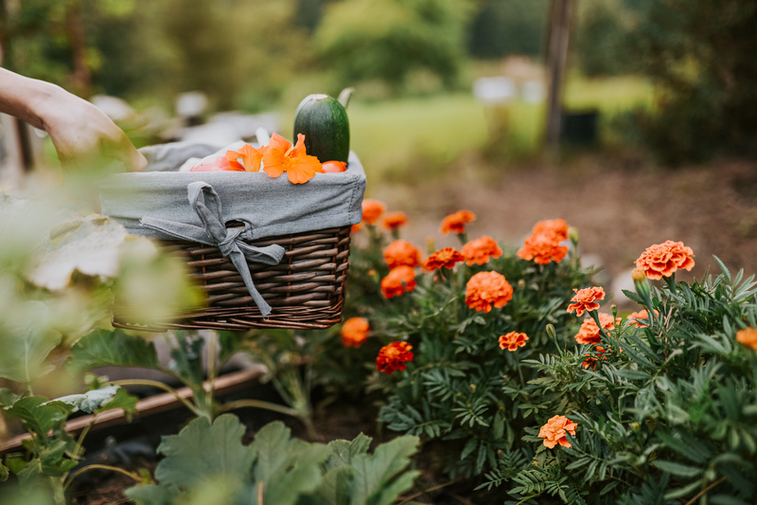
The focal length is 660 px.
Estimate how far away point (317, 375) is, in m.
1.283
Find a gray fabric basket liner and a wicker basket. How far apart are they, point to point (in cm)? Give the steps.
Gray fabric basket liner: at (235, 196), depth: about 83.0 cm
Wicker basket: at (279, 285), depth: about 87.0 cm
Offset in the image plane: about 12.4 cm
Depth offset = 87.0 - 83.0 = 4.0 cm
Straight-line distance = sqrt(offset in the image plane^2 + depth offset^2) = sqrt(12.4^2 + 4.0^2) = 13.0 cm
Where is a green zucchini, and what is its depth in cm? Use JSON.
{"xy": [323, 128], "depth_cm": 93.5}
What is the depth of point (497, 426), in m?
0.960
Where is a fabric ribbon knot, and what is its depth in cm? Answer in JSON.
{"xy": [219, 236], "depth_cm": 82.4}
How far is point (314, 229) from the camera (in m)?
0.857
